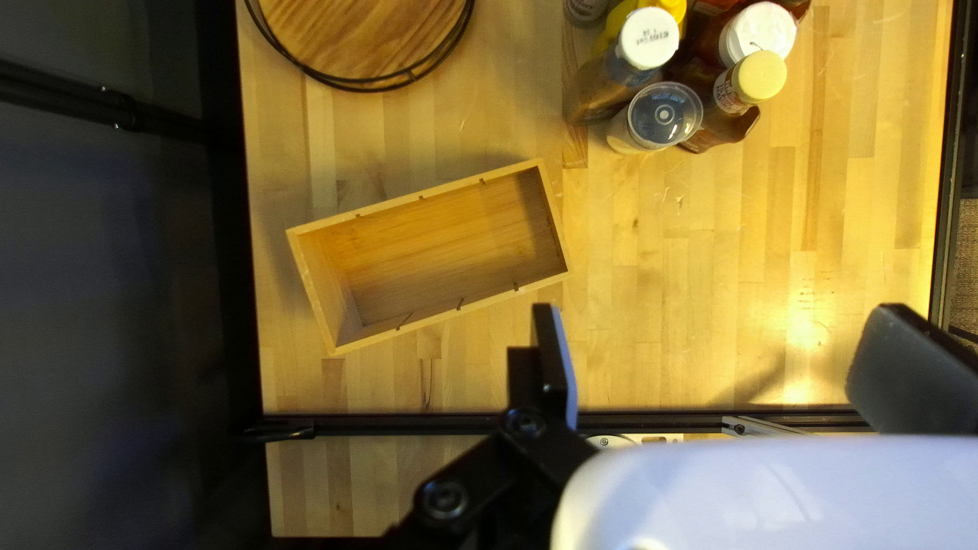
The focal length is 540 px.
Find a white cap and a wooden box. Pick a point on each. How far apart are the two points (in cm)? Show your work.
White cap: pixel (650, 29), depth ≈ 37.5 cm
Wooden box: pixel (429, 254), depth ≈ 60.2 cm
Offset across the image ≈ 23.0 cm
Depth offset = 60.2 − 37.5 = 22.7 cm
Distance = √(offset across the image² + depth offset²) = √(23.0² + 22.7²) = 32.3 cm
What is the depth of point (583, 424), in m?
0.617
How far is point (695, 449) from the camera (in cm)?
7.9
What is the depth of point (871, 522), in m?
0.067
